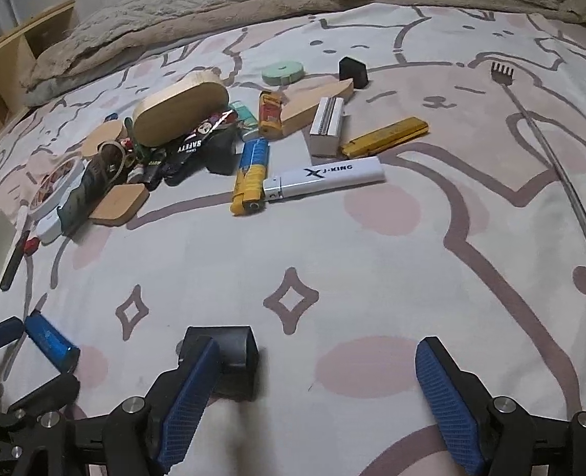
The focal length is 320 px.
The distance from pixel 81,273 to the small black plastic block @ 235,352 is 6.6 inches.
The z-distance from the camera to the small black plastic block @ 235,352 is 4.9 inches.
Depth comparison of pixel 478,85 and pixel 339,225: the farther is pixel 478,85.
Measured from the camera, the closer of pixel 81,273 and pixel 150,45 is pixel 81,273.
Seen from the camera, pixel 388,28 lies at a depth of 16.3 inches.
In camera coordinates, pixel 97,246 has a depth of 8.7 inches.
